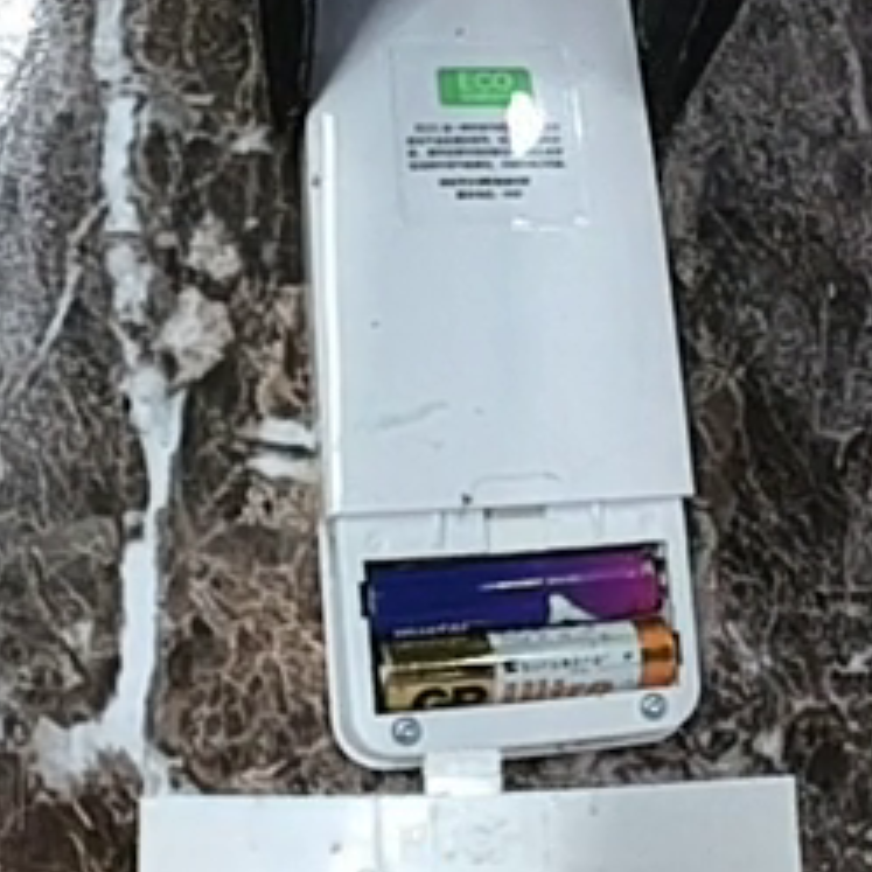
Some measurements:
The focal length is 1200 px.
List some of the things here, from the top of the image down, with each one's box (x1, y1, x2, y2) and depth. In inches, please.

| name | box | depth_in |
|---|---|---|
| purple battery | [364, 546, 665, 637] | 6.6 |
| gold battery | [378, 620, 679, 711] | 6.6 |

